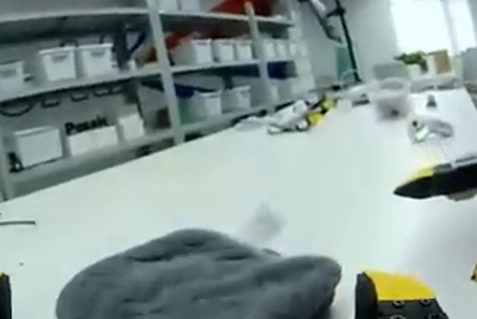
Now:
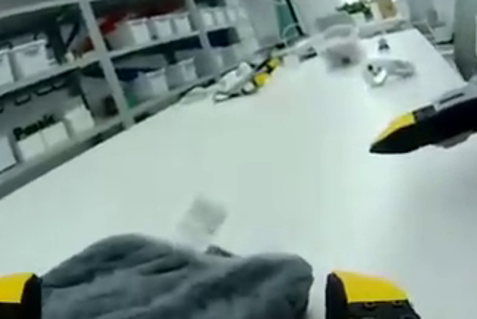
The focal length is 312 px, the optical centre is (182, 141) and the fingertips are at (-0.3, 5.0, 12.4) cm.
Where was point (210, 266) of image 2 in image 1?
[266, 259]
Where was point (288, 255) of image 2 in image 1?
[324, 256]
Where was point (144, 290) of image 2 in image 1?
[216, 270]
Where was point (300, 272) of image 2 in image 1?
[332, 269]
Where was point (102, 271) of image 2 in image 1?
[179, 253]
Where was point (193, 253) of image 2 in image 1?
[254, 249]
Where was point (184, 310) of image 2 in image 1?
[247, 286]
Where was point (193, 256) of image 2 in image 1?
[253, 251]
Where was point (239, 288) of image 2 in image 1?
[288, 275]
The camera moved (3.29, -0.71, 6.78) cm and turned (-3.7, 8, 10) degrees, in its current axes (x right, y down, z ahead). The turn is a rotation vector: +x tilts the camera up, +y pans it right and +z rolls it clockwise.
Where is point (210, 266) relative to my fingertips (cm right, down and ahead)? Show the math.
In image 1: (266, 259)
Lens distortion: noticeable, but triangulation still works here
Without the rotation = (266, 259) rotated by (3.7, -8, -10) degrees = (236, 222)
Disparity in y = 222 − 266 = -44 px
Pixels from centre = 222 − 141 = 81 px
Depth = (focal length × move down − pixels from centre × move ahead) / disparity = (312 × (-0.71) − 81 × 6.78) / (-44) = (-221.52 − 549.18) / (-44) = -770.7 / (-44) = 17.5 cm
Right of the camera ≈ 1.7 cm
Down from the camera ≈ 7.5 cm
Offset = (right, down, depth) − fingertips = (1.7, 7.5, 17.5) − (-0.3, 5.0, 12.4) = (2.0, 2.5, 5.1) cm
Would closing now pinch that exact spot? no
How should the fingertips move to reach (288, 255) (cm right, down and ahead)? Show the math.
In image 1: (324, 256)
Lens distortion: too large to triangulate
Estimated depth ≈ 16.6 cm
Right of the camera ≈ 6.2 cm
Down from the camera ≈ 6.6 cm
Offset = (right, down, depth) − fingertips = (6.2, 6.6, 16.6) − (-0.3, 5.0, 12.4) = (6.5, 1.6, 4.2) cm
Would closing now pinch that exact spot? no
